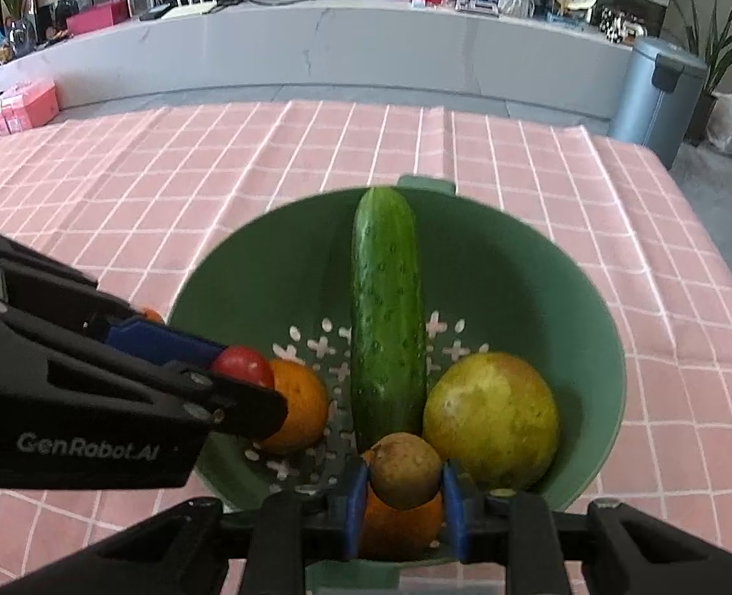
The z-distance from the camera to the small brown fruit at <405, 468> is one hundred thirty-three millimetres.
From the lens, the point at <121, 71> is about one thousand six hundred seventeen millimetres away.
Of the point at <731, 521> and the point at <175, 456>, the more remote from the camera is the point at <731, 521>.
